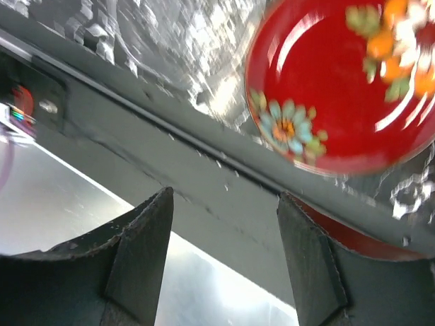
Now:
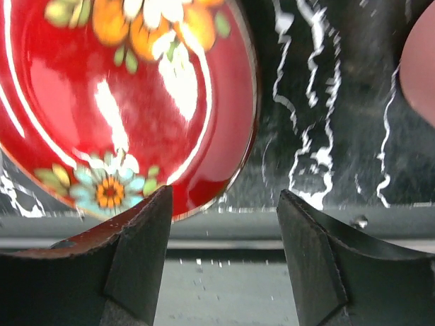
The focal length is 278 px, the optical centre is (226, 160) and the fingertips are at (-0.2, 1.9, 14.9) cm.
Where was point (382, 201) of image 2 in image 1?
out of view
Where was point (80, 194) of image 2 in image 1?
[266, 120]
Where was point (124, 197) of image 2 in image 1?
[291, 140]
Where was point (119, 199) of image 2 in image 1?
[287, 139]
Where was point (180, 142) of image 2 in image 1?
[357, 133]
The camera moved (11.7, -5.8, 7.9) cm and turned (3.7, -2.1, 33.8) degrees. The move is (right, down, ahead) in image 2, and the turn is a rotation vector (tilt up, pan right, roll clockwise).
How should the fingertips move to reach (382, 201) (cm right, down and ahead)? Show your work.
Same point in image 1: out of view, so can't triangulate
Depth ≈ 15.3 cm
Right of the camera = (x - centre x) × depth / focal length = (382 - 226) × 15.3 / 278 = 8.6 cm
Down from the camera = (y - centre y) × depth / focal length = (201 - 160) × 15.3 / 278 = 2.3 cm
Offset = (right, down, depth) - fingertips = (8.6, 2.3, 15.3) - (-0.2, 1.9, 14.9) = (8.8, 0.4, 0.4) cm
Is that point where the fingertips would close? no
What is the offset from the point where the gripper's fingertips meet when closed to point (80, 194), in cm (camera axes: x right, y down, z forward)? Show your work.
Same point in image 1: (266, 120)
Lens distortion: small
Corrected for the turn = (266, 120) rotated by (-3.7, 2.1, -33.8) degrees = (252, 119)
Disparity in x = 252 - 80 = 172 px
Pixels from centre = 252 - 226 = 26 px
Depth = (focal length × move right - pixels from centre × move ahead) / disparity = (278 × 11.7 - 26 × 7.9) / 172 = (3252.6 - 205.4) / 172 = 3047.2 / 172 = 17.7 cm
Right of the camera = (x - centre x) × depth / focal length = (80 - 226) × 17.7 / 278 = -9.3 cm
Down from the camera = (y - centre y) × depth / focal length = (194 - 160) × 17.7 / 278 = 2.2 cm
Offset = (right, down, depth) - fingertips = (-9.3, 2.2, 17.7) - (-0.2, 1.9, 14.9) = (-9.1, 0.3, 2.8) cm
Is that point where the fingertips would close? no
